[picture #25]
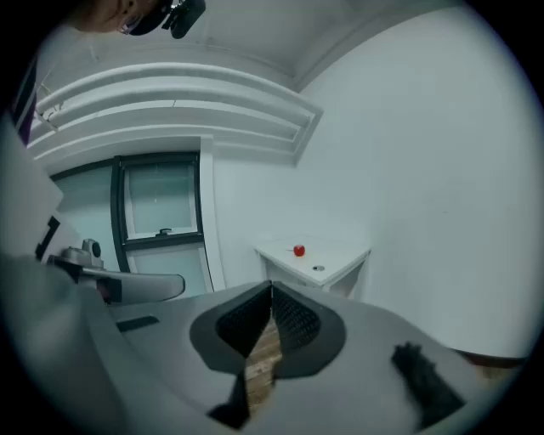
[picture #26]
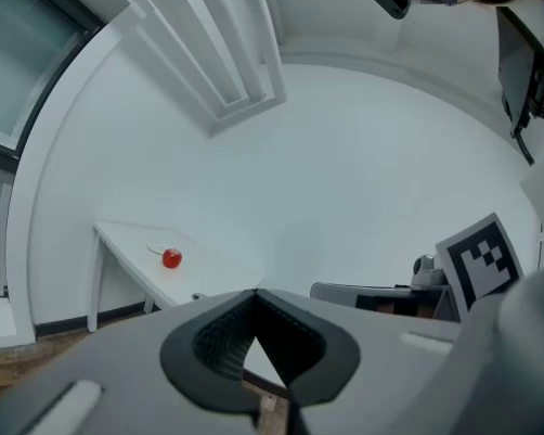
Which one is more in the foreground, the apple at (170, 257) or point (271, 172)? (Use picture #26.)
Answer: The nearer one is the apple at (170, 257).
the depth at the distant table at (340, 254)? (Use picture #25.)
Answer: It's roughly 80.0 cm from the lens.
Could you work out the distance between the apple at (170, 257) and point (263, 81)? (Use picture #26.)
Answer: I get 152.7 cm.
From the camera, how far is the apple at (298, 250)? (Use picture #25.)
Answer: The depth is 83.8 cm.
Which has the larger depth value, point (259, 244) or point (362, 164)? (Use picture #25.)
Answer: Point (259, 244) sits farther back.
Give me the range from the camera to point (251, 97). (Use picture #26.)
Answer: Point (251, 97) sits about 113.7 cm away.
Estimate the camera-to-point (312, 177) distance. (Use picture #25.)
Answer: Roughly 127.0 cm.
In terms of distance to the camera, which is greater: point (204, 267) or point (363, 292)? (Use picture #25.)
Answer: Looks like point (204, 267).
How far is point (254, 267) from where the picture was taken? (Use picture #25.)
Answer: About 120.3 cm from the camera.
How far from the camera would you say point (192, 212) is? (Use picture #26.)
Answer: 114.6 cm.
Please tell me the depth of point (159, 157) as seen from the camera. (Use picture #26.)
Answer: I'd estimate 84.1 cm.
